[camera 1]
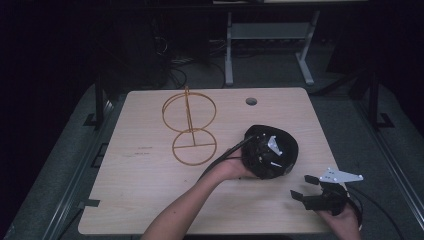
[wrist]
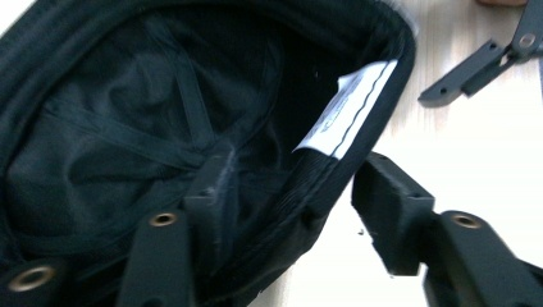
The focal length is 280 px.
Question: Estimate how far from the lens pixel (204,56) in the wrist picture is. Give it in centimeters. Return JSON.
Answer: {"answer_cm": 18.0}

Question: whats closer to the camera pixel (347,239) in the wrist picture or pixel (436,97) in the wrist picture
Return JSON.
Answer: {"answer": "pixel (436,97) in the wrist picture"}

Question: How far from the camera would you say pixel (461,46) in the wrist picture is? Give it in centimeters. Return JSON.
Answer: {"answer_cm": 20.3}

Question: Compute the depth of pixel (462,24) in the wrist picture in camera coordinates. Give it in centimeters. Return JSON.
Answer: {"answer_cm": 20.7}

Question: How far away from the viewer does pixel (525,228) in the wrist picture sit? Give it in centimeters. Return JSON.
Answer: {"answer_cm": 16.8}

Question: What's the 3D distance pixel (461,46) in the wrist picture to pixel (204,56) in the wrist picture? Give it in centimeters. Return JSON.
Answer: {"answer_cm": 18.6}

